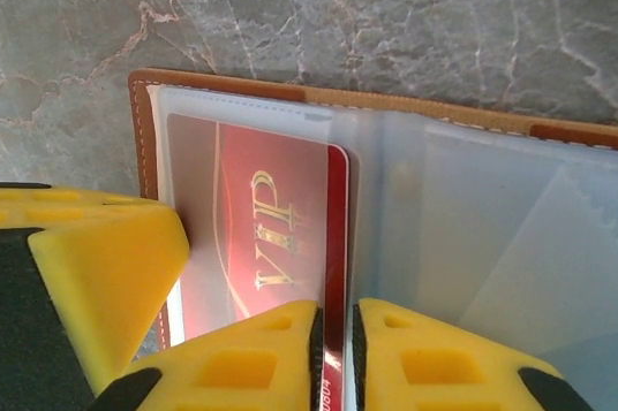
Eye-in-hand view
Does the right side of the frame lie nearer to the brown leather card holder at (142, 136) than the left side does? No.
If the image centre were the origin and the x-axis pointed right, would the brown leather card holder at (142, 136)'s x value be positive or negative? Negative.
